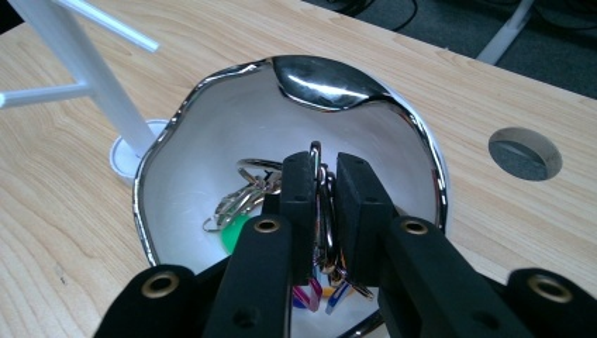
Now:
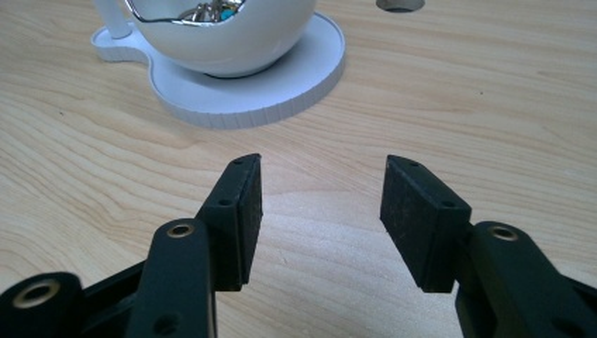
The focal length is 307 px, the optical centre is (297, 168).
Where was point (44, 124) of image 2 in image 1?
[39, 297]
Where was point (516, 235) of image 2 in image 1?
on the gripper
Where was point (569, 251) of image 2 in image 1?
out of view
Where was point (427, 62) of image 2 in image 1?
hidden
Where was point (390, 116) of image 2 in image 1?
out of view
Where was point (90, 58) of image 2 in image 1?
[108, 171]
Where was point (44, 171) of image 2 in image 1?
out of view
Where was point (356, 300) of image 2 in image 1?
out of view
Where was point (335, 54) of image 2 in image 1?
hidden
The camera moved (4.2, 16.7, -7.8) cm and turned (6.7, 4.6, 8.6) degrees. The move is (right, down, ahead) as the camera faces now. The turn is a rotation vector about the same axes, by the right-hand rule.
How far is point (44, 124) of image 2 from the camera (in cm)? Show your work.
Same point in image 1: (39, 297)
Lens distortion: small
Without the rotation = (39, 297) rotated by (-6.7, -4.6, -8.6) degrees = (2, 400)
Shift in y = 400 - 124 = 276 px
Pixels from centre = 400 - 168 = 232 px
Depth = (focal length · move down - pixels from centre · move ahead) / shift = (307 · 16.7 - 232 · (-7.8)) / 276 = (5126.9 - (-1809.6)) / 276 = 6936.5 / 276 = 25.1 cm
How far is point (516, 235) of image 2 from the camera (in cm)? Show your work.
Same point in image 1: it moves with the camera, so can't triangulate
Estimated depth ≈ 6.7 cm
